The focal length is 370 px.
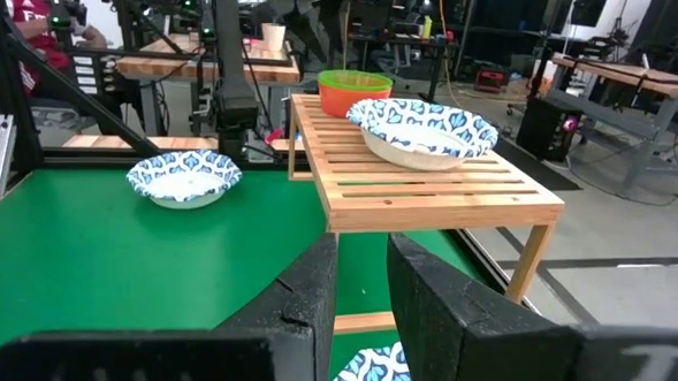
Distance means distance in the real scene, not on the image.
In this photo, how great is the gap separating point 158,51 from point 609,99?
3.17 m

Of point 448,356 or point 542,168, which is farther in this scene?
point 542,168

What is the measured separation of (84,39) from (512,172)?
1380 mm

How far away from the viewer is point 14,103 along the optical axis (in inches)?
20.90

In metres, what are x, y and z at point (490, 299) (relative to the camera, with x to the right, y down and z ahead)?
(0.028, 0.020, 0.068)

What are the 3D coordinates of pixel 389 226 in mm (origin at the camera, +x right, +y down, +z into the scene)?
(45, 32, 337)

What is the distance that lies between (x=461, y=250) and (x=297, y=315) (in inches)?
21.03

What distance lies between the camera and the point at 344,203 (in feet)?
1.08

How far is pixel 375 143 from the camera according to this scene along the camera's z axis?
0.42m

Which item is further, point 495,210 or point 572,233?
point 572,233

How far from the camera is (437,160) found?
1.283 ft

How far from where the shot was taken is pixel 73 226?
0.51m

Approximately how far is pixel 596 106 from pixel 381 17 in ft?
6.96

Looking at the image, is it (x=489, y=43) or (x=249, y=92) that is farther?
(x=489, y=43)

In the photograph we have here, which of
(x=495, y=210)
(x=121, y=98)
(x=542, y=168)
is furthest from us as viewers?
(x=542, y=168)

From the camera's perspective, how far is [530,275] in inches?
16.24

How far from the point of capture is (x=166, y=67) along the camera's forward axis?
43.86 inches

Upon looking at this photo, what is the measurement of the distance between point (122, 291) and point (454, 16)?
2277 mm

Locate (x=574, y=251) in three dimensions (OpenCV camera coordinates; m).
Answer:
(1.277, 0.330, 2.024)

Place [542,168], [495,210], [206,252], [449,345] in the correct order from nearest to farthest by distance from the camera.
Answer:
[449,345] < [495,210] < [206,252] < [542,168]

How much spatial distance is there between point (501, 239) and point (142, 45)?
6.404 feet

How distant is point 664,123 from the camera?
8.005 feet

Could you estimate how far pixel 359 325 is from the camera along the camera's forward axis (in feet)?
1.34
